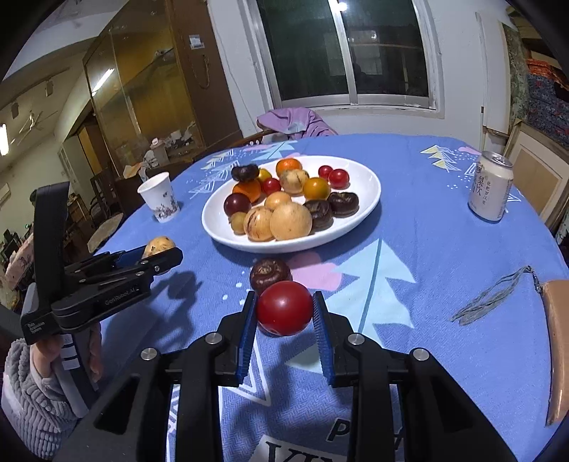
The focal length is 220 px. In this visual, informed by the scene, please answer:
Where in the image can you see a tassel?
[490,301]

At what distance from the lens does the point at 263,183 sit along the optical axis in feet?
1.136

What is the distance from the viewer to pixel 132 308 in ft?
0.764

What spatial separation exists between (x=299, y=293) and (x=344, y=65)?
1498mm

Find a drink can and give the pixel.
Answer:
[490, 187]

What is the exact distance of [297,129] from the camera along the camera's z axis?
1035 millimetres

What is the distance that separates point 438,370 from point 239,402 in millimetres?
150

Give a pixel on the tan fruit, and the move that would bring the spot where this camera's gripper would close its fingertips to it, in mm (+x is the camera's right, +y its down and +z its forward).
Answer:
(158, 246), offset (-133, -32, 70)

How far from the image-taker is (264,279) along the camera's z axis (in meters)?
0.209

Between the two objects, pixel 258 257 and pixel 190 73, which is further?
pixel 190 73

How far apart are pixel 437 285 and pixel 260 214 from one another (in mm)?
209

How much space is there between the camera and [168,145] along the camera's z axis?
4.855 feet

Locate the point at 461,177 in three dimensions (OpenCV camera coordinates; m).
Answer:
(0.337, -0.124, 0.306)

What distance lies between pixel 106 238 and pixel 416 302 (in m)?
1.875

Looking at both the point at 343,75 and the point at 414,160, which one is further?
the point at 343,75

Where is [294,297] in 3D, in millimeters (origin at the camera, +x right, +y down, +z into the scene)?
(5, 30, 118)

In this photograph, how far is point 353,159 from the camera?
0.424 m

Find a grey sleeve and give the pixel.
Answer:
(32,384)

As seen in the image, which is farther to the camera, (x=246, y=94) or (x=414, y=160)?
(x=246, y=94)

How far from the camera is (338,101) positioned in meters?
1.226

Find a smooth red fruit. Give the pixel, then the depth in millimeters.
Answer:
(285, 308), 114 millimeters

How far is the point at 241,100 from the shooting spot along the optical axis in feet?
4.195
